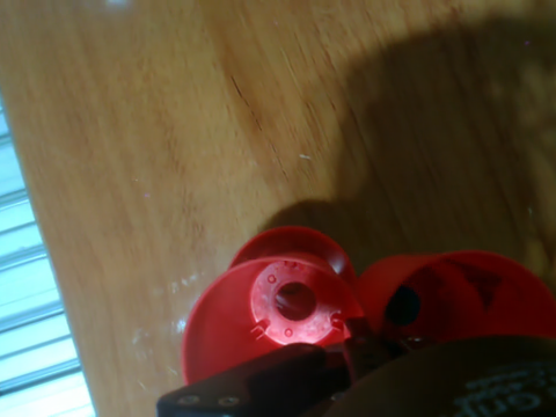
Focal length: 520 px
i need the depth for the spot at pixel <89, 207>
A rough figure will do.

398 millimeters.

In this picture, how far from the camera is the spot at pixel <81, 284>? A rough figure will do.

395 millimeters.

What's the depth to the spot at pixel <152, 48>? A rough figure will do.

404 millimeters.

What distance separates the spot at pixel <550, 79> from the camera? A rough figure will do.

399 millimeters.

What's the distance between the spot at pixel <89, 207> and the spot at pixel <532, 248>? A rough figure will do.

334 millimeters.

